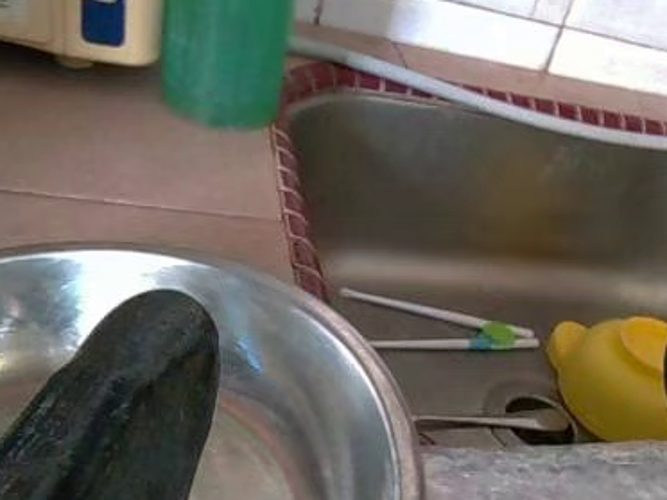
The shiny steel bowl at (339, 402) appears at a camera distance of 17.0cm.
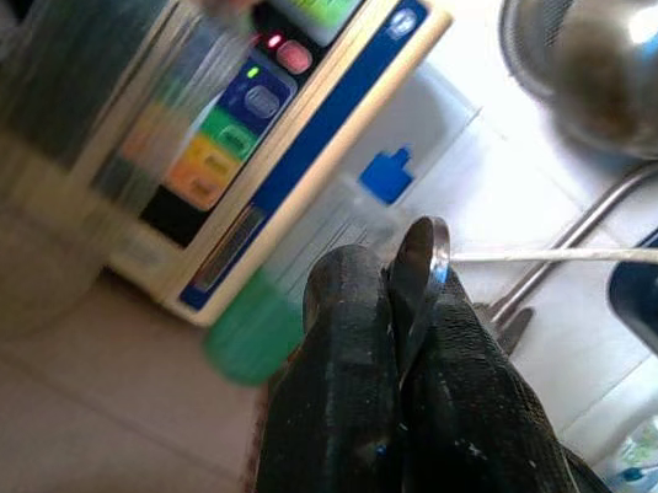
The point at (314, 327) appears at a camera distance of 7.2cm.
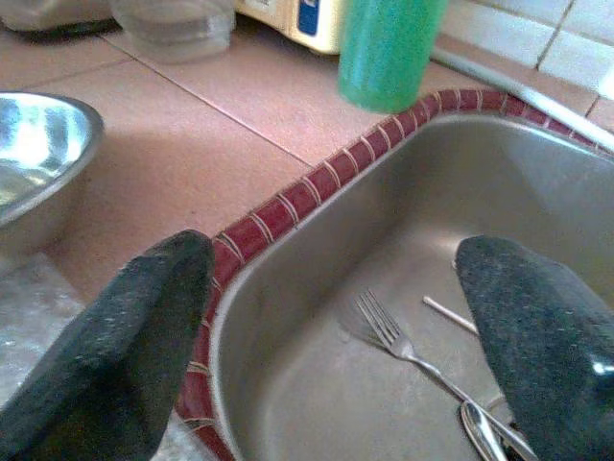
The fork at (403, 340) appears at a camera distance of 33.0cm.
